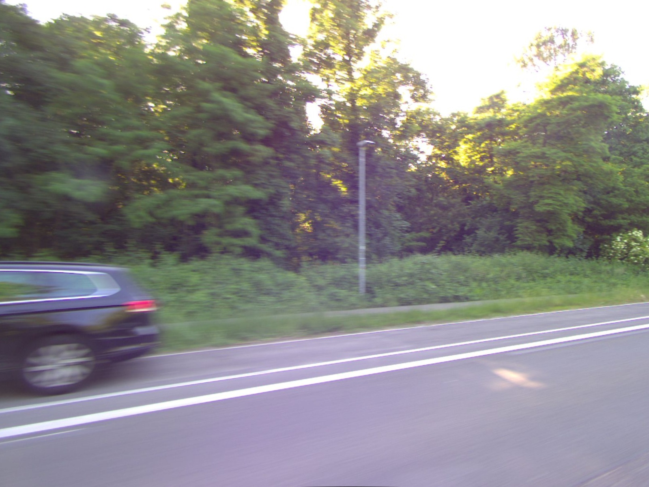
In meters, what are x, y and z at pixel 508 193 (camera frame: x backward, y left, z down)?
(-21.25, -10.11, -2.65)

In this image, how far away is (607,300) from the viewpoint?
13072 mm

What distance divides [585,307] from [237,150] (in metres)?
14.2

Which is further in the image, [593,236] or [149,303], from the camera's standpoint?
[593,236]

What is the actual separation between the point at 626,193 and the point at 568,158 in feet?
31.4

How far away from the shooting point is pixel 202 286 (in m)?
11.7

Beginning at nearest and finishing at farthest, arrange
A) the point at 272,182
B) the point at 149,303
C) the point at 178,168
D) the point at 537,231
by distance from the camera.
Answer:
the point at 149,303 < the point at 178,168 < the point at 272,182 < the point at 537,231

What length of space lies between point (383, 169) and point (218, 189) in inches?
313

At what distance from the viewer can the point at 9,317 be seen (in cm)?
448

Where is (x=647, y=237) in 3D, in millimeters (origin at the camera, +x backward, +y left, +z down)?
(-23448, -20080, -355)

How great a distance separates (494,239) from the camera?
2544 centimetres

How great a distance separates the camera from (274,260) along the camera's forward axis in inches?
676

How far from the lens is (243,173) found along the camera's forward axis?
15.6 meters

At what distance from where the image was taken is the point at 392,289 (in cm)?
1417

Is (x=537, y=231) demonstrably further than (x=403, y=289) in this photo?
Yes

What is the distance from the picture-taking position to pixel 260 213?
682 inches

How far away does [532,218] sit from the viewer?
2160 centimetres

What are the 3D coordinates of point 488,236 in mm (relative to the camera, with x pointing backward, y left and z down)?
(-24162, -10153, -415)

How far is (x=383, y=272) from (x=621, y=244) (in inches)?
750

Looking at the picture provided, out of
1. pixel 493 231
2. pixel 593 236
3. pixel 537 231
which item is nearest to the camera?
pixel 537 231

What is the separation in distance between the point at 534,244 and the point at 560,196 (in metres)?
4.10

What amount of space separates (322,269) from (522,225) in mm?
12627

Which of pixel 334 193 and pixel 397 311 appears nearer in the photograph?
pixel 397 311
